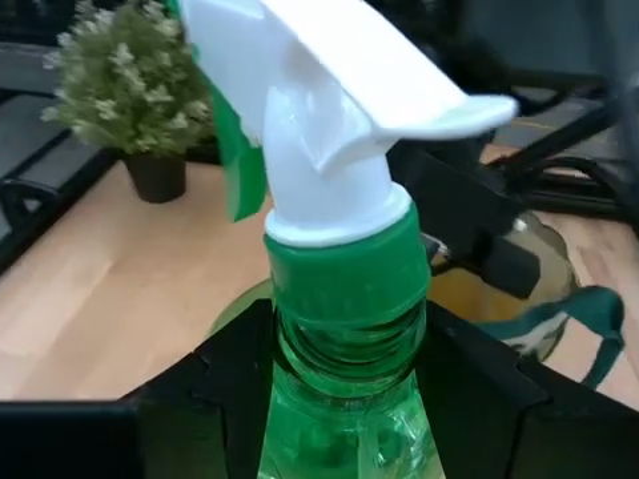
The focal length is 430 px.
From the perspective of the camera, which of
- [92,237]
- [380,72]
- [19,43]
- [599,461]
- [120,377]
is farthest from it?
[19,43]

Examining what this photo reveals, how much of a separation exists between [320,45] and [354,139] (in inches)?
0.68

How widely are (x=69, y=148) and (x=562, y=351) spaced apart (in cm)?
260.2

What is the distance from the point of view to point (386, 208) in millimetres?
80

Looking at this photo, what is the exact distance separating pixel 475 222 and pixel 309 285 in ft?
0.461

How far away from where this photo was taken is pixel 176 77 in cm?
43.2

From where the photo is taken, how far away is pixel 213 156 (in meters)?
0.629

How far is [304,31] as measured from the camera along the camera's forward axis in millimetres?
74

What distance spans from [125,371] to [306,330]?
34.1cm

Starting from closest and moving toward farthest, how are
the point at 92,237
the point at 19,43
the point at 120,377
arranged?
the point at 120,377 → the point at 92,237 → the point at 19,43

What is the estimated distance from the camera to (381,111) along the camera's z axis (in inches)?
2.74

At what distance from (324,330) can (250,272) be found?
395 millimetres

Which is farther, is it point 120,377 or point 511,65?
point 120,377

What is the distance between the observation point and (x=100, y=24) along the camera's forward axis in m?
0.422

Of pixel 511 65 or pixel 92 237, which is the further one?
pixel 92 237

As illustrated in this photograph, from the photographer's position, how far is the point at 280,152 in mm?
78

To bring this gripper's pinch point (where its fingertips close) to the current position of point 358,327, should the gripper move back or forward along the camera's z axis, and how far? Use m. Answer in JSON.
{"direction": "back", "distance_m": 0.028}

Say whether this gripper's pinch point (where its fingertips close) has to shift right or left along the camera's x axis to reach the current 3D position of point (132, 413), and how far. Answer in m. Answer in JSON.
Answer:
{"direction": "left", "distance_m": 0.021}

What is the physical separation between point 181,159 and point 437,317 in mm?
498

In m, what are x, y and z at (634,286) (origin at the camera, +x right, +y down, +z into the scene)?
(0.354, 0.053, 0.495)

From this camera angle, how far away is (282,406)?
98mm

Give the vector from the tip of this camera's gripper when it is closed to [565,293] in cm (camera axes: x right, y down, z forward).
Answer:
(13.6, 1.1, 14.3)

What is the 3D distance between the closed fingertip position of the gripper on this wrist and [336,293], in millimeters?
32

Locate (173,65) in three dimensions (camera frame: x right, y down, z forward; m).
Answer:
(-0.148, -0.176, 0.429)

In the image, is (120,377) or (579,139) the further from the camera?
(579,139)

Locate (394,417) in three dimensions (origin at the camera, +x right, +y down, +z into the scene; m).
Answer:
(0.017, 0.040, 0.098)

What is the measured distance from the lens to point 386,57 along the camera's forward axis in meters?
0.075
